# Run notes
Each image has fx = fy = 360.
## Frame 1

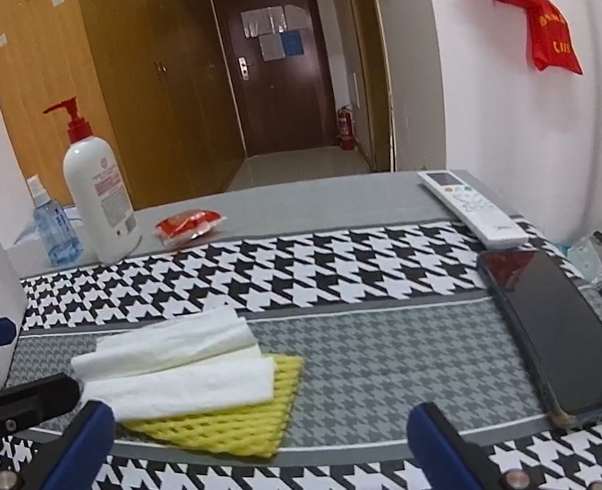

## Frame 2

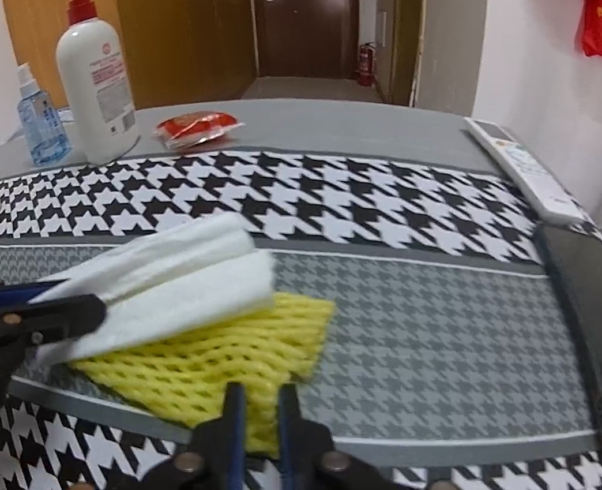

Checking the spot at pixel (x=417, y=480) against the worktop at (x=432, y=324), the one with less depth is the spot at pixel (x=417, y=480).
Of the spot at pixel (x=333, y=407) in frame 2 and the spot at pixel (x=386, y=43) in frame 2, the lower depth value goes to the spot at pixel (x=333, y=407) in frame 2.
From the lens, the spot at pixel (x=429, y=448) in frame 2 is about 11 centimetres away.
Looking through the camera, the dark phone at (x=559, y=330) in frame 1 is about 18 centimetres away.
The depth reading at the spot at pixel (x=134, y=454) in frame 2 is 11 centimetres.
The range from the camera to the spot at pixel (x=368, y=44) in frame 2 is 313 centimetres.
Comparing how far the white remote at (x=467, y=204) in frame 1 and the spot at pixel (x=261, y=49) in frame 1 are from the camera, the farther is the spot at pixel (x=261, y=49) in frame 1.
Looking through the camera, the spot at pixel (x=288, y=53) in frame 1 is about 334 centimetres away.
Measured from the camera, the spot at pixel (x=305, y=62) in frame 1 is 339 centimetres away.
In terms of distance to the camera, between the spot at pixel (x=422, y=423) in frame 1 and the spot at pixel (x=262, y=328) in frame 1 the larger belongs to the spot at pixel (x=262, y=328) in frame 1.
